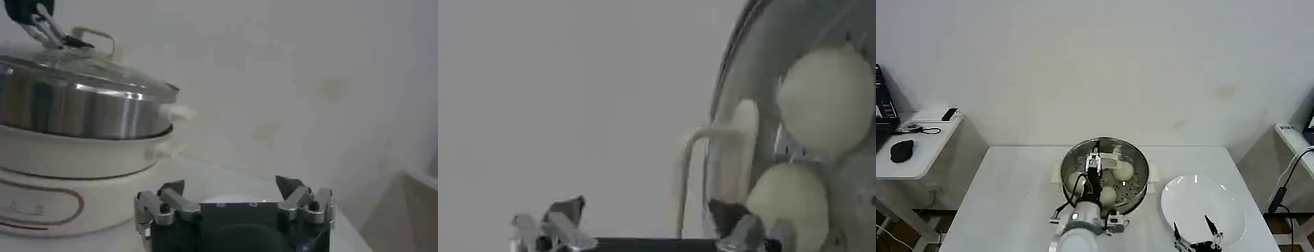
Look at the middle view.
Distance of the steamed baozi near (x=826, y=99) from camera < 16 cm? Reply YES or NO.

NO.

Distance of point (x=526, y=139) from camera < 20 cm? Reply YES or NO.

NO.

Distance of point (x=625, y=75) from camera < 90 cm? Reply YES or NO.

YES.

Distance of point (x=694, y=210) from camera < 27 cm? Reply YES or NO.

NO.

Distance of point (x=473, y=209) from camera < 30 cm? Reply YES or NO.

NO.

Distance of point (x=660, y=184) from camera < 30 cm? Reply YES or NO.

NO.

